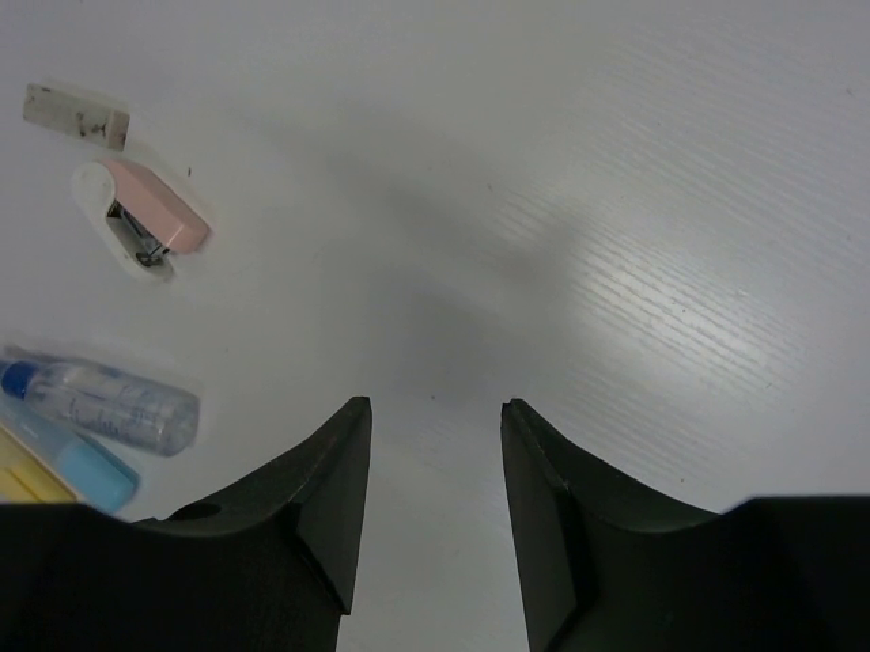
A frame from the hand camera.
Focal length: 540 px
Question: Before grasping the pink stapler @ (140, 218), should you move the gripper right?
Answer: nope

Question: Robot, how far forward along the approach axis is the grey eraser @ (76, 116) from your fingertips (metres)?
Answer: Measured along the approach axis, the fingertips are short of the grey eraser @ (76, 116) by 0.195 m.

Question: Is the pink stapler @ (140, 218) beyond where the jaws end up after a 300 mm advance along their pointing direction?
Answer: nope

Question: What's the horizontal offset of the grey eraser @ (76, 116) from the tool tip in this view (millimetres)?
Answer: The arm's lateral step to align the jaws with the grey eraser @ (76, 116) is 194 mm left.

